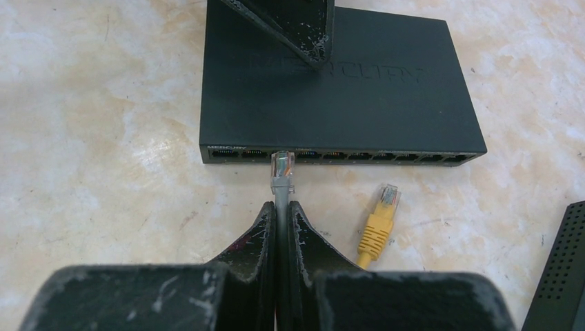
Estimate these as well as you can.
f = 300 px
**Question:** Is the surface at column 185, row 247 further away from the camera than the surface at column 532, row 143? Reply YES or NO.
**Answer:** NO.

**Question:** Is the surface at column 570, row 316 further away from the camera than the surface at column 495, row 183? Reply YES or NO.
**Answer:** NO.

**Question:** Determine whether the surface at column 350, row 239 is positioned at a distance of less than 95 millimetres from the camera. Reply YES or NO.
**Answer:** NO.

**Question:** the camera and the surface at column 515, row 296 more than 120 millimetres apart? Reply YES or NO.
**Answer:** YES.

